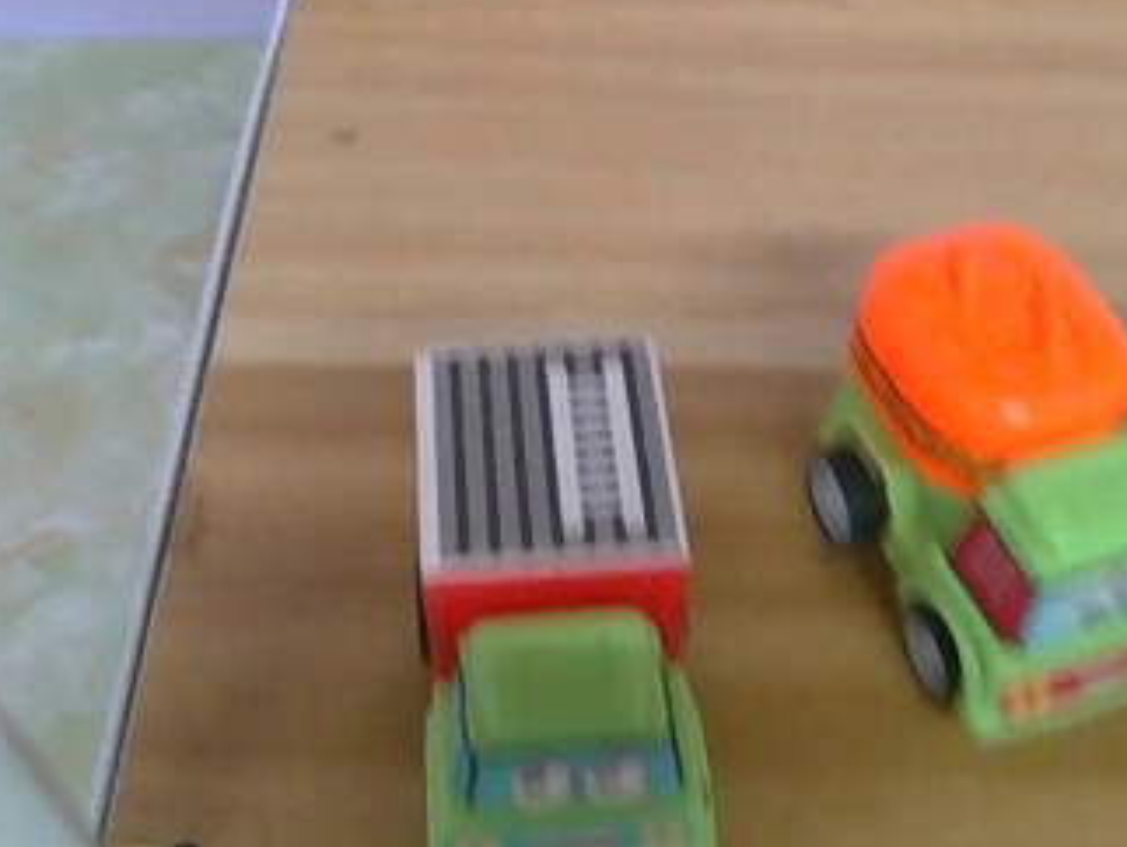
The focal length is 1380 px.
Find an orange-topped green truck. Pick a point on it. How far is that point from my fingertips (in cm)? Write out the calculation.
Where the fingertips would meet: at (498, 831), depth ≈ 9.5 cm
Orange-topped green truck: at (985, 456), depth ≈ 14.4 cm
Forward = object depth - fingertip depth = 14.4 - 9.5 = 4.9 cm
Right of the fingertips ≈ 5.2 cm
Down from the fingertips ≈ -2.4 cm
Distance = sqrt(forward^2 + right^2 + down^2) = sqrt(4.9^2 + 5.2^2 + (-2.4)^2) = 7.5 cm
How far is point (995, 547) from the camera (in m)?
0.14
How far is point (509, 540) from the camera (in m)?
0.13
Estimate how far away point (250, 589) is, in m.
0.17
